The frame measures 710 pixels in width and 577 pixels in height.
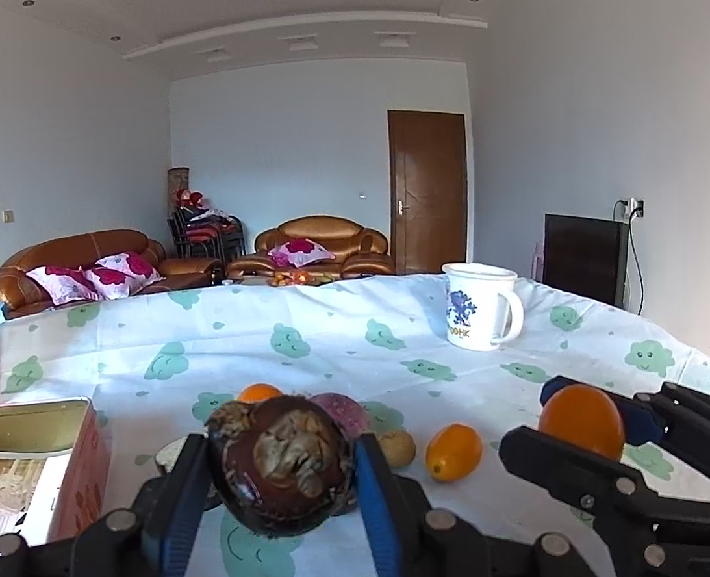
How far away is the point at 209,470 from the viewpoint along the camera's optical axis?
97 mm

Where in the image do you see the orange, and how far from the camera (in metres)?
(582,423), 0.118 metres

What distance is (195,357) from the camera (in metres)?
0.401

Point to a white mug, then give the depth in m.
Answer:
(478, 306), 0.464 m

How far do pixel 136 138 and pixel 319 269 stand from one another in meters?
2.492

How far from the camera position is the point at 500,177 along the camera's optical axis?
11.934 feet

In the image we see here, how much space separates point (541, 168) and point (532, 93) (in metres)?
0.643

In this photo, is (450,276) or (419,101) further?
(419,101)

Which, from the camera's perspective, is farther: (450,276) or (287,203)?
(287,203)

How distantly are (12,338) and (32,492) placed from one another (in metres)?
0.278

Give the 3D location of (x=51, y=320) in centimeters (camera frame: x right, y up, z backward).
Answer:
(-35.9, -2.8, -37.4)

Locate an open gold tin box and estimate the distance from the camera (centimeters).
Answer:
[13, 411], 19.2 centimeters

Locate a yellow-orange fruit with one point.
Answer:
[453, 452]

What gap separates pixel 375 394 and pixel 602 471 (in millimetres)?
261

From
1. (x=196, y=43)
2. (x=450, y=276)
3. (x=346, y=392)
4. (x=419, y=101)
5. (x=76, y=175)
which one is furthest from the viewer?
(x=419, y=101)

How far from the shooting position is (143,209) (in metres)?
3.785

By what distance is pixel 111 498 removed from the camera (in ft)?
0.597

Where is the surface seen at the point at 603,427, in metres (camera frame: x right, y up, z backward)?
(0.091, -0.044, -0.115)

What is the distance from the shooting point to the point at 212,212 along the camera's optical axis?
4.067 m

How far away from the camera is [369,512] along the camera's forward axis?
0.295 feet

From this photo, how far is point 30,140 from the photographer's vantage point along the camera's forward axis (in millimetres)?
2152
